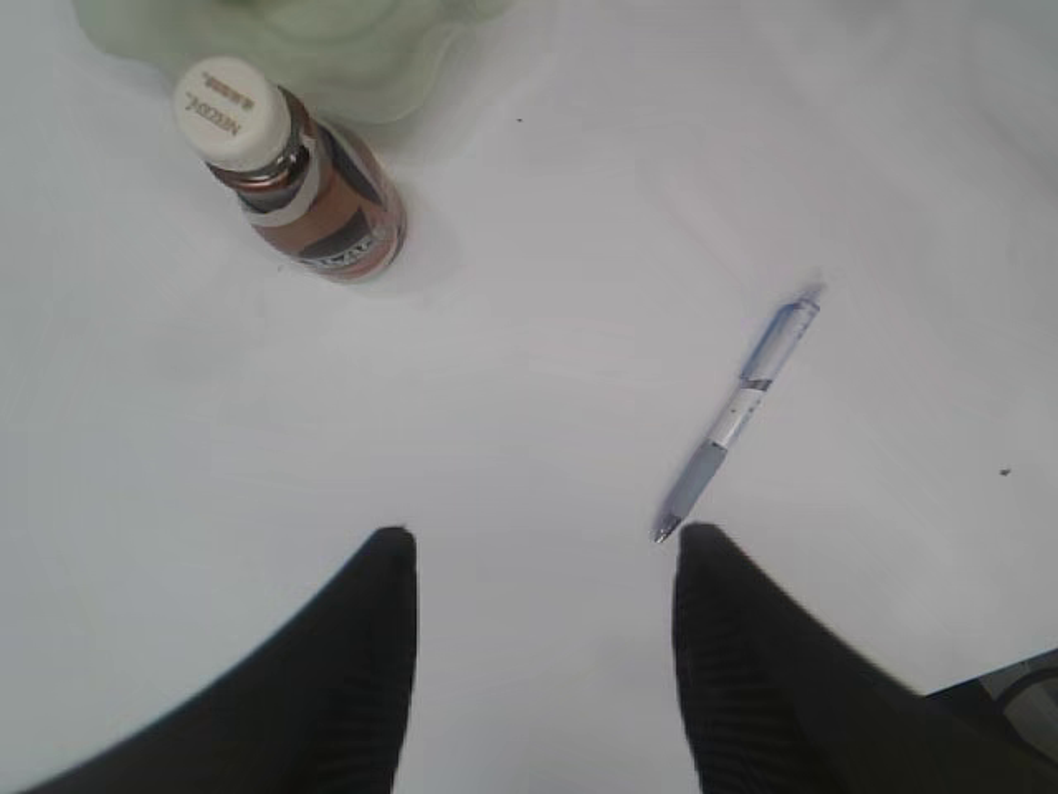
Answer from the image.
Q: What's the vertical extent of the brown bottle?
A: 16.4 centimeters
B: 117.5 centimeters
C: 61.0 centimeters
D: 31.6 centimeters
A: A
